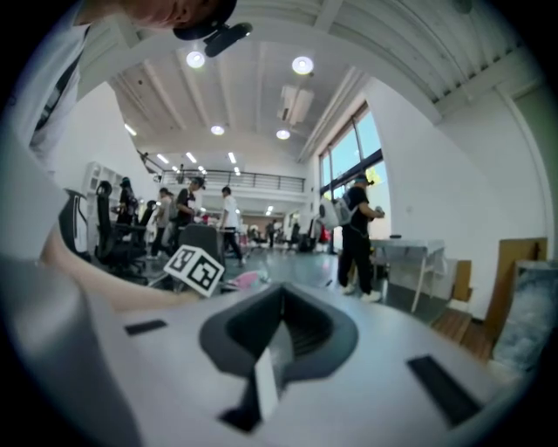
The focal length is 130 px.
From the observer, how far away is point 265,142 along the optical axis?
6066 millimetres

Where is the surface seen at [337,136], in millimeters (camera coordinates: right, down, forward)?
(1971, -3021, 4118)

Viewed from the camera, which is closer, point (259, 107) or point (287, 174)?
point (259, 107)

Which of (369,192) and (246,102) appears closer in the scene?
(369,192)

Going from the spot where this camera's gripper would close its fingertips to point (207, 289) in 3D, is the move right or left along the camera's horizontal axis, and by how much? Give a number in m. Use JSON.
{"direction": "left", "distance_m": 0.133}

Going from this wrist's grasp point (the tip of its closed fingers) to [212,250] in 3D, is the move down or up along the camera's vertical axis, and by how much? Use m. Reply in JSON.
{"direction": "down", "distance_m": 0.261}

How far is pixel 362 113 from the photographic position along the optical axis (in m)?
2.853

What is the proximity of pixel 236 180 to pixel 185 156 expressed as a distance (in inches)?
126.07

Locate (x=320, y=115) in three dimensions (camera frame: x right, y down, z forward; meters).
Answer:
(1.494, -4.233, 4.423)

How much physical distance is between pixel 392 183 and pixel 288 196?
4.579 meters

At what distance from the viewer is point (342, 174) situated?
3.970 metres

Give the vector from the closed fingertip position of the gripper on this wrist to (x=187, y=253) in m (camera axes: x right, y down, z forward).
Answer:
(-0.180, 0.013, 0.111)

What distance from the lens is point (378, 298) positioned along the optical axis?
1.284m

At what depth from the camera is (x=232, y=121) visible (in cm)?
516.5

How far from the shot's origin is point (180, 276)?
0.582 feet

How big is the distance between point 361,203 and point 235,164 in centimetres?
636.2

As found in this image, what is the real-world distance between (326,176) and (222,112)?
5.568m

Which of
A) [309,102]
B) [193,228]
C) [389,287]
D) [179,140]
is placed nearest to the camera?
[193,228]

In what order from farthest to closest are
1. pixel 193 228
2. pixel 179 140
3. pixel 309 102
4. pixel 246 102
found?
pixel 179 140
pixel 246 102
pixel 309 102
pixel 193 228

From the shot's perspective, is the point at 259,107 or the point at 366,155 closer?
the point at 366,155

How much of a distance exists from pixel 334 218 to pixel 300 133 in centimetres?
520.5

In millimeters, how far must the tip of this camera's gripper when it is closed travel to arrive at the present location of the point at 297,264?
3191

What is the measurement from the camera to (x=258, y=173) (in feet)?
19.734

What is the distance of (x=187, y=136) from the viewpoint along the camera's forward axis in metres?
5.202

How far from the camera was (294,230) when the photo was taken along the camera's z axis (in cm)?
502.3

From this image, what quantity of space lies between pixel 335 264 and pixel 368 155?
2.880 meters

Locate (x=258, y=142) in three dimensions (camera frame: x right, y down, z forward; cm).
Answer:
(-126.9, -386.7, 599.2)
